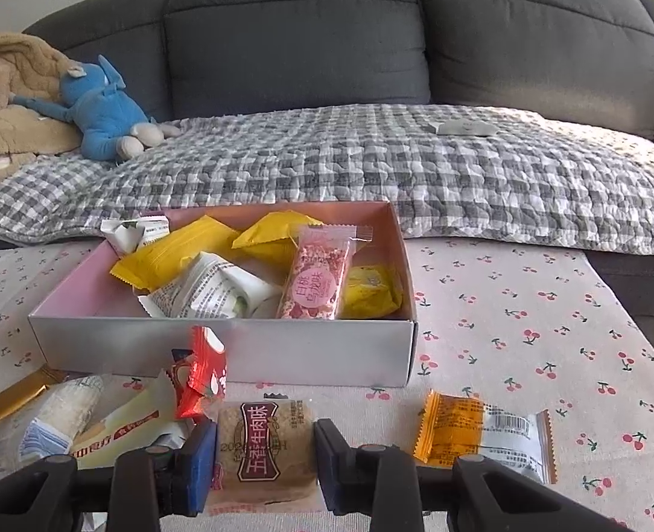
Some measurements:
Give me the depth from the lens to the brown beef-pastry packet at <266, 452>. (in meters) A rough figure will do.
0.12 metres

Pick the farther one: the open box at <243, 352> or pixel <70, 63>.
Pixel <70, 63>

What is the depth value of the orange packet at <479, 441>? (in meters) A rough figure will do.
0.20 metres

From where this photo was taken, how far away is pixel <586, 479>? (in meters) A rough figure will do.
0.18 metres

